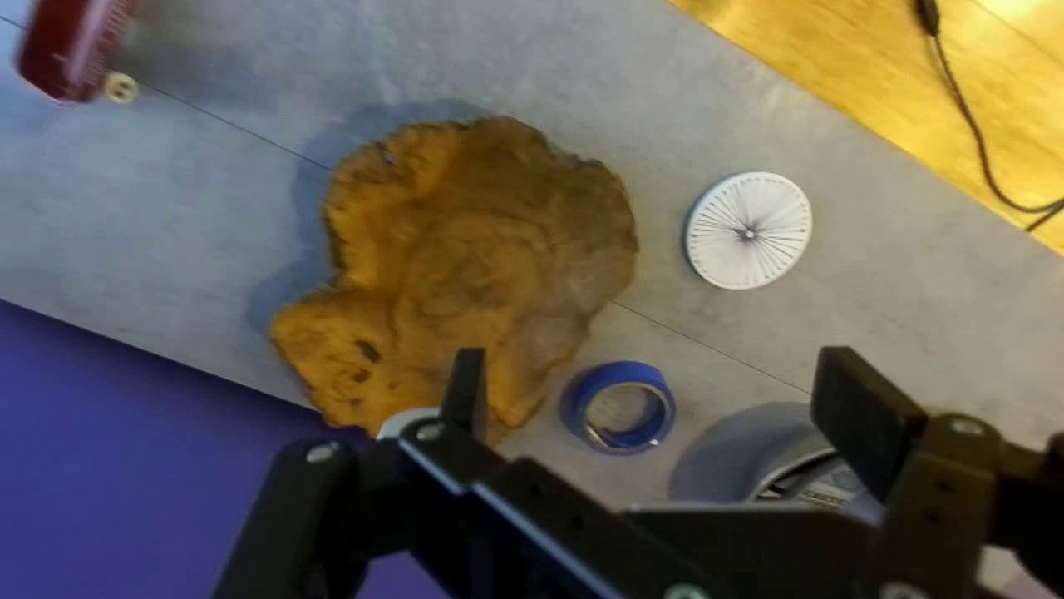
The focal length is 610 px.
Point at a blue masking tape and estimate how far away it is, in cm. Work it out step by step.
Position in the image: (611, 375)
Opposite edges: (562, 407), (675, 407)
Size in pixels = 675 − 562 = 113 px
Real size ≈ 10.7 cm
Distance from the camera = focal length × real size ÷ size in pixels = 610 × 10.7 ÷ 113 = 57.8 cm
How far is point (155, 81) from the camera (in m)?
0.435
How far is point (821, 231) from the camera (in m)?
0.520
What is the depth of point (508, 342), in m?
0.531
